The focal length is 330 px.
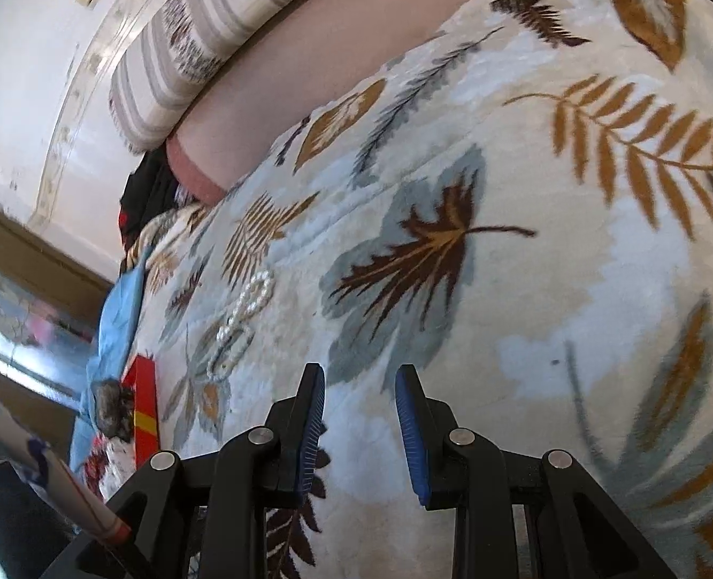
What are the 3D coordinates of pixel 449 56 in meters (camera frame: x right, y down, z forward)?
(0.101, -0.254, 0.282)

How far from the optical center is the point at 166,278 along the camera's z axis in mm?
574

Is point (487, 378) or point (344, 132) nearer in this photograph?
point (487, 378)

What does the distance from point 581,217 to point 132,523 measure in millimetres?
199

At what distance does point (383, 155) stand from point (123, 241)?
3.563ft

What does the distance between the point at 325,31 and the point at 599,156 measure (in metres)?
0.470

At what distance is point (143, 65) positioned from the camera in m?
0.436

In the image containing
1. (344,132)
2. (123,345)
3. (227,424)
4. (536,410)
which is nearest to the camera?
(536,410)

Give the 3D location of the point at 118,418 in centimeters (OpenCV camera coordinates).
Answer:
(-31.5, 17.1, 32.6)

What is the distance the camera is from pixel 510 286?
0.470 ft

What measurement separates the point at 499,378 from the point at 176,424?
31.9 centimetres

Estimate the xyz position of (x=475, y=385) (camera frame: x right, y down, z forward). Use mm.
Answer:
(52, 42, 133)

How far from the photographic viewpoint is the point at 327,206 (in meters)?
0.287

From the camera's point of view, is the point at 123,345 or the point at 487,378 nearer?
the point at 487,378

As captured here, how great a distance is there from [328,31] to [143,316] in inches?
24.84

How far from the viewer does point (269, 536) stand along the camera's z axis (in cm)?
15.4

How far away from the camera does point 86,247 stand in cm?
108.5

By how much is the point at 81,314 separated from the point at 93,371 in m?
0.652

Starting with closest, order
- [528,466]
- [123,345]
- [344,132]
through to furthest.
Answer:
1. [528,466]
2. [344,132]
3. [123,345]

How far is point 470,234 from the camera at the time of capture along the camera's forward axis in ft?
0.570

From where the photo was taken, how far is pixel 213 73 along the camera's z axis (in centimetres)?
44.1

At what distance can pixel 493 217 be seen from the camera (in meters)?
0.167
